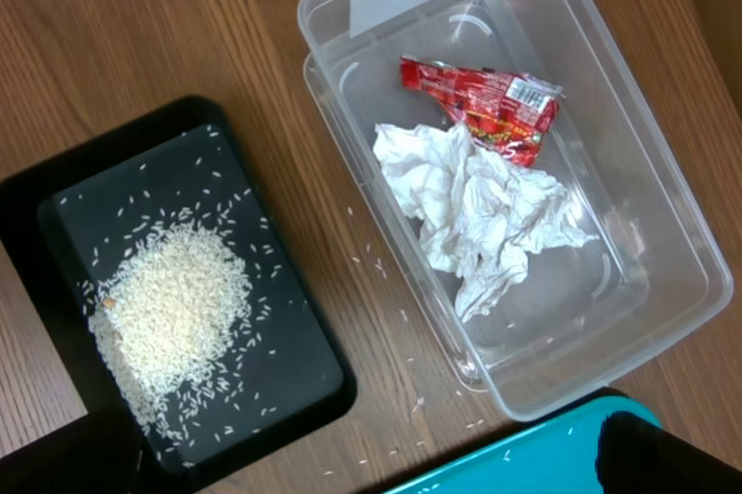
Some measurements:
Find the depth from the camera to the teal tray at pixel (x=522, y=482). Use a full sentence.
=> The distance between the lens and the teal tray at pixel (x=522, y=482) is 41.5cm.
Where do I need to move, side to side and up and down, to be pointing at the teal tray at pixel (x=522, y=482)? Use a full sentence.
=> To point right at the teal tray at pixel (x=522, y=482), I need to shift 13.1cm to the right and 28.3cm down.
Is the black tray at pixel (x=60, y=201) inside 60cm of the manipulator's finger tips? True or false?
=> true
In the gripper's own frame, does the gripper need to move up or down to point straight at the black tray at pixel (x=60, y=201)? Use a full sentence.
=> To aim directly at the black tray at pixel (x=60, y=201), the end effector must shift, in its own frame, down.
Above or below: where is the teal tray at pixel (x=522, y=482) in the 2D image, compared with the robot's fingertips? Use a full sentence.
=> In the 2D image, the teal tray at pixel (x=522, y=482) is below the robot's fingertips.
